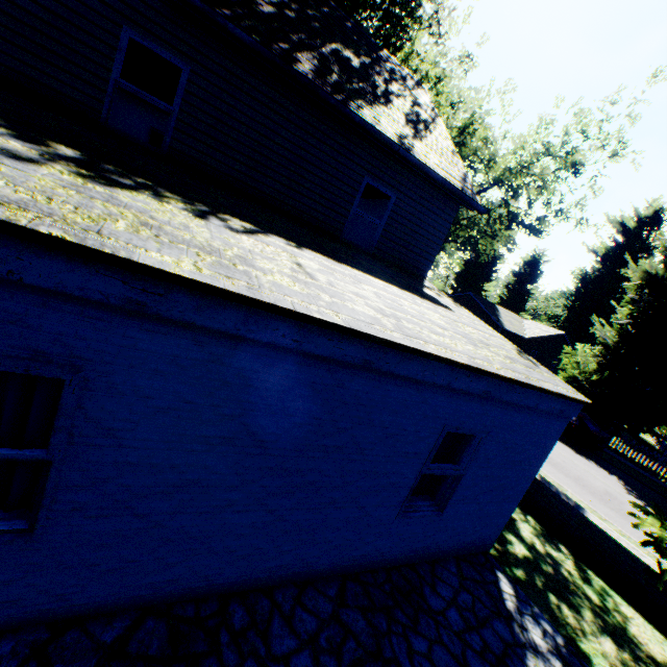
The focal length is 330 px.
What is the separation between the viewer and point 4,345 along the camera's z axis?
7.07 feet

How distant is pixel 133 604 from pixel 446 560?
4847 millimetres

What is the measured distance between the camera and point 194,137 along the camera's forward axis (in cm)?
627

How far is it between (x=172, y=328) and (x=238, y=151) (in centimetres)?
550

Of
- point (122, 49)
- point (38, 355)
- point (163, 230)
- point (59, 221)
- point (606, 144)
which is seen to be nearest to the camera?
point (59, 221)

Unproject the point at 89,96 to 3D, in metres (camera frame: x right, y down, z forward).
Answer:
(-4.02, -3.90, 5.48)

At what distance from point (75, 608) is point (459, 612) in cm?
487

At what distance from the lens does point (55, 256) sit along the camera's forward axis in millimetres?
2057

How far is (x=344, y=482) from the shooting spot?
13.2 ft

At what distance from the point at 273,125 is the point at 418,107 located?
634 cm

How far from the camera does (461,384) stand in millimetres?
4188

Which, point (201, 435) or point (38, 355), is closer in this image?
point (38, 355)

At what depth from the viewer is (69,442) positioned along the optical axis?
8.32 ft

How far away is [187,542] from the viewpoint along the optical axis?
132 inches

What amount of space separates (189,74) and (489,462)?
27.4ft

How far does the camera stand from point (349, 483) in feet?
13.4

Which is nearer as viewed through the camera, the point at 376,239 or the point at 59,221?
the point at 59,221

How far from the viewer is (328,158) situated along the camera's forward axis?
293 inches

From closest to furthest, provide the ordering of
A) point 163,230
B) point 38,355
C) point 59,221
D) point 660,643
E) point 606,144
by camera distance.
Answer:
point 59,221 < point 38,355 < point 163,230 < point 660,643 < point 606,144

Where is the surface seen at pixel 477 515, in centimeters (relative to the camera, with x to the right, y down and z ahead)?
(251, 316, 580)

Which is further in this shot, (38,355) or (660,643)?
(660,643)

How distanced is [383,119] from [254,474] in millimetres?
8217

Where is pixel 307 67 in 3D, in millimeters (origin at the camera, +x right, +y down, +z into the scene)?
(-516, -5383, 6742)
